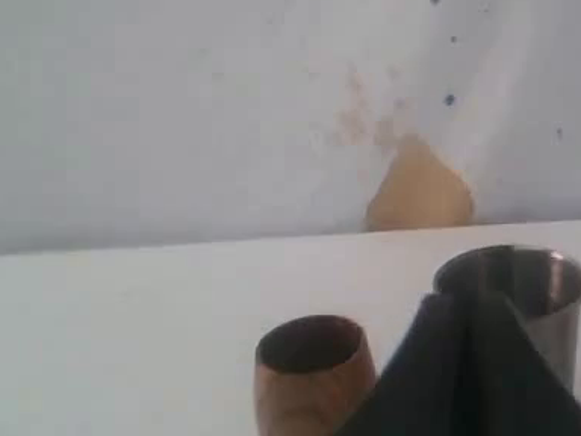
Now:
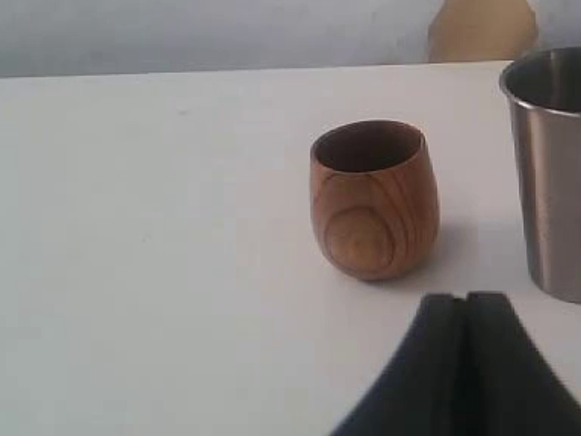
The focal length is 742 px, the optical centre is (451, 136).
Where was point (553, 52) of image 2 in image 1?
[480, 252]
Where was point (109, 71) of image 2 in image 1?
[51, 255]
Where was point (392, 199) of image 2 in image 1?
[334, 400]
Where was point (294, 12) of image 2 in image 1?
[239, 193]
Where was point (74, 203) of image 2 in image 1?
[13, 405]
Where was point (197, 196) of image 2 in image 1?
[138, 392]
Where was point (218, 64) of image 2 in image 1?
[162, 244]
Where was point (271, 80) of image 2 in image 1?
[215, 260]
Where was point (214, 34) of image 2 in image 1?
[159, 215]
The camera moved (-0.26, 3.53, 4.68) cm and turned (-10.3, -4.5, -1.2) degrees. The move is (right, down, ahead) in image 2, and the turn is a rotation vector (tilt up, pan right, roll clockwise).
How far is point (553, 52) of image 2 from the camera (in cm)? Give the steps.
Same point in image 1: (480, 252)
Lens distortion: small
With the camera's turn undone = (480, 252) rotated by (10.3, 4.5, 1.2) degrees = (537, 119)
Disparity in y = 119 − 52 = 67 px
Pixels from centre = 119 − 136 = -17 px
Depth = (focal length × move down − pixels from centre × move ahead) / disparity = (742 × 3.53 − (-17) × 4.68) / 67 = (2619.26 − (-79.56)) / 67 = 2698.82 / 67 = 40.3 cm
